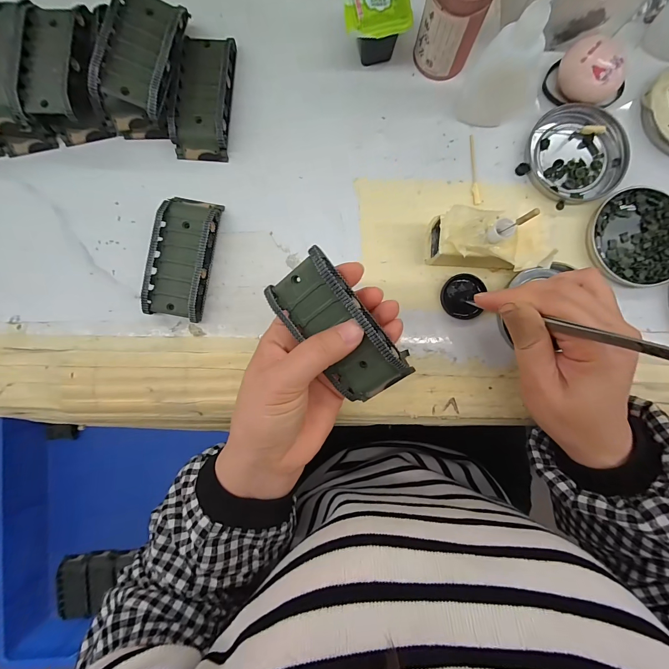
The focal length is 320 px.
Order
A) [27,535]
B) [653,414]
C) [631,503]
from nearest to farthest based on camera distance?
[631,503] < [653,414] < [27,535]

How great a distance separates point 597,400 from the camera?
18.1cm

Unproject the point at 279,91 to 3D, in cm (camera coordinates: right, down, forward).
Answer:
(-4.6, -20.7, 26.8)

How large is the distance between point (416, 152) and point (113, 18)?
0.797ft

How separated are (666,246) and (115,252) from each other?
44.9cm

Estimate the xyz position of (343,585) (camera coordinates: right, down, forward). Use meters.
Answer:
(0.005, 0.129, 0.165)

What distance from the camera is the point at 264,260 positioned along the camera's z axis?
26.3cm

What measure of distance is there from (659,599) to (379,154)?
1.307ft

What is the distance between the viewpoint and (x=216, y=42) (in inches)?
10.21

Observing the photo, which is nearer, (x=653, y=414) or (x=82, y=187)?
(x=653, y=414)

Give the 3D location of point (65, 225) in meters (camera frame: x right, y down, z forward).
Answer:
(-0.226, -0.092, 0.269)

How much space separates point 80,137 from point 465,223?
321mm

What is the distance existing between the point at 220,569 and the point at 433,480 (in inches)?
7.23

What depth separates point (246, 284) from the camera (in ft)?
0.861

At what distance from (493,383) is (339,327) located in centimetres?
15.2

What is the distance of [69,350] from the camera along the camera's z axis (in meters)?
0.260

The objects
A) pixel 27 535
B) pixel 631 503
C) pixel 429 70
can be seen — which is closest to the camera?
pixel 631 503

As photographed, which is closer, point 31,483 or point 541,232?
point 541,232

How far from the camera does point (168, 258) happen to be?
0.254 metres

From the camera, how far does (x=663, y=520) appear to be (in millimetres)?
178

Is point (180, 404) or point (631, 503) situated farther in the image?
point (180, 404)

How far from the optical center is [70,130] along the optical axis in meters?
0.263

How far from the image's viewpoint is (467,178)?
261 mm
